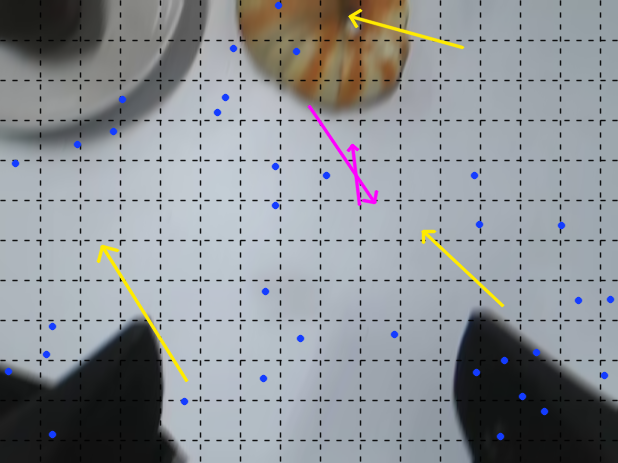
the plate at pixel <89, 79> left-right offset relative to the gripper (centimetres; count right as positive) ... -13
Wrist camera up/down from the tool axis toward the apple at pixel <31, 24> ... up
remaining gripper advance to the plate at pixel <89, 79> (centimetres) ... 25
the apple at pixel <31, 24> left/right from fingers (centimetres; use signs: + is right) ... -15
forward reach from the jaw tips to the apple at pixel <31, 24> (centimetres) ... 23
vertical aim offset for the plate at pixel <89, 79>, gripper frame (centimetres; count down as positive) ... -3
